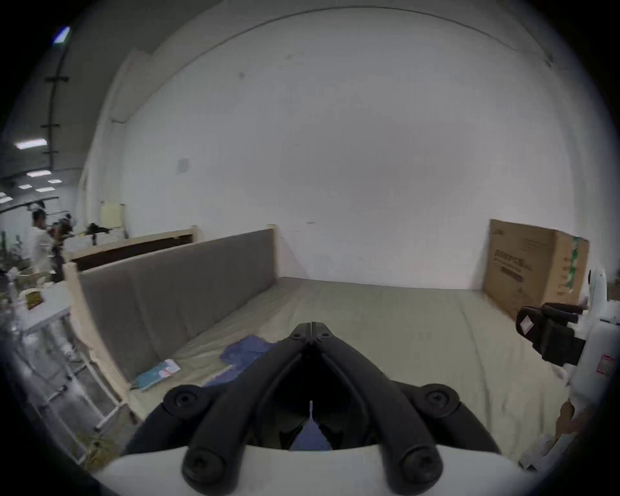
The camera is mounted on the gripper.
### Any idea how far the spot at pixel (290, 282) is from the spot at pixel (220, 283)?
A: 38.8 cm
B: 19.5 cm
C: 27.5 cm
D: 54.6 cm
D

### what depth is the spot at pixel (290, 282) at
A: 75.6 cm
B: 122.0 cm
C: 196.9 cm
B

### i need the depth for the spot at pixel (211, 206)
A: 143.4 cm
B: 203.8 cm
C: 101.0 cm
A

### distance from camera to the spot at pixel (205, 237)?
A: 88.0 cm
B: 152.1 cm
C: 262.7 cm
B

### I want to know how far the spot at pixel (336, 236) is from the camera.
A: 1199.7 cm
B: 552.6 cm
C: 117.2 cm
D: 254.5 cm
C

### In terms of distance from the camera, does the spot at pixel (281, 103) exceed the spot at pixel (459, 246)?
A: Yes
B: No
A

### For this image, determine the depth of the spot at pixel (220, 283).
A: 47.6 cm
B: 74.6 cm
B

